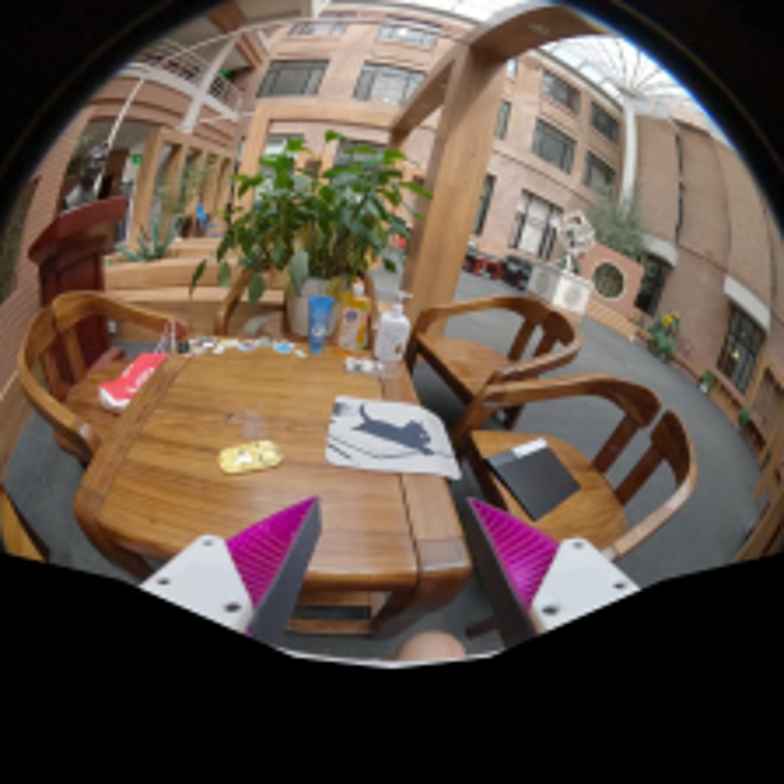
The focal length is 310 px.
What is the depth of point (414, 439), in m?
0.606
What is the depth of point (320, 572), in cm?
33.8
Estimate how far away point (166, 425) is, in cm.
47.3
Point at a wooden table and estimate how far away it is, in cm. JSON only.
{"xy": [211, 491], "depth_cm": 39.5}
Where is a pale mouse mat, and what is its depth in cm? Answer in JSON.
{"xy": [386, 439], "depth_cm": 59.1}
